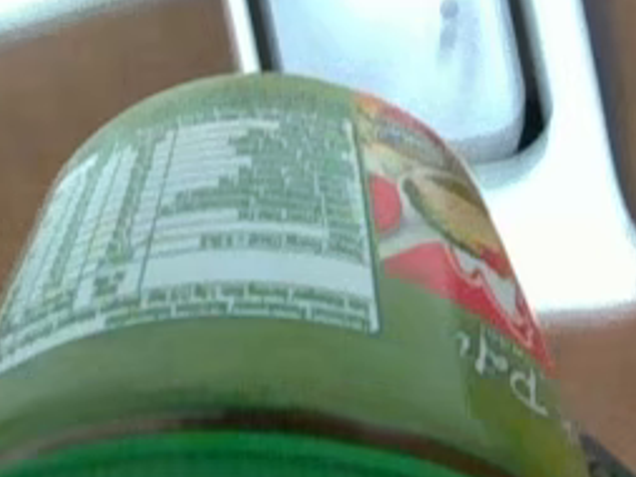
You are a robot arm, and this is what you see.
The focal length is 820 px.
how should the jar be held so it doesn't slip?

firmly around its sides

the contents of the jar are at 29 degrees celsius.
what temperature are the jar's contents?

29 degrees celsius

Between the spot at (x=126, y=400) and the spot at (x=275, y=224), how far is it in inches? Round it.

1

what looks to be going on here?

it looks like a jar is being picked up or moved above a surface with a shiny silver item on it.

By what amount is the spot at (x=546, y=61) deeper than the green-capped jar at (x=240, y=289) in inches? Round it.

4

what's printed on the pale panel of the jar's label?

it has rows of small green text laid out like a nutrition table.

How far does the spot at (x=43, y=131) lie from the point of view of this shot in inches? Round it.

15

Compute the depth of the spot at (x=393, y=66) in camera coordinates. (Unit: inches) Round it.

8

